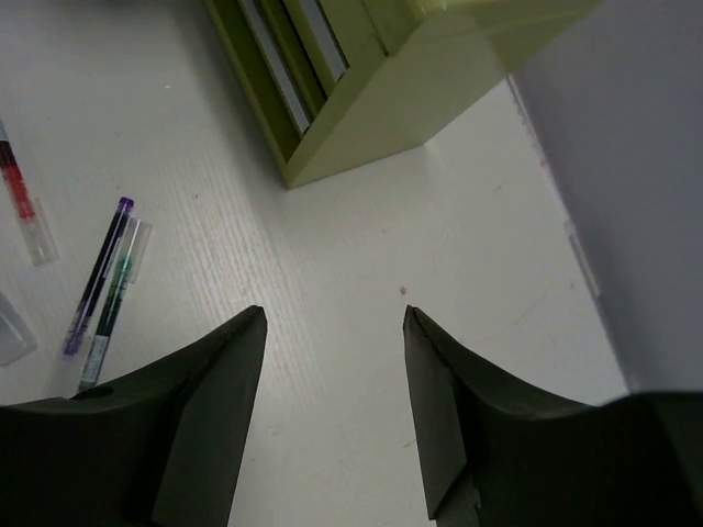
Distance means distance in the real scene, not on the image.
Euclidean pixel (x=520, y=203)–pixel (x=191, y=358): 421 mm.
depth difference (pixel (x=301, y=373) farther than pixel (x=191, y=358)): 236 mm.
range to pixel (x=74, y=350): 277 mm.
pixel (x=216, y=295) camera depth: 318 mm.
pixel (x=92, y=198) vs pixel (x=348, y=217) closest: Pixel (x=92, y=198).
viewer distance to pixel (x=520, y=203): 449 mm.
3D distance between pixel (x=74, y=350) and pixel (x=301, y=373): 155 mm.
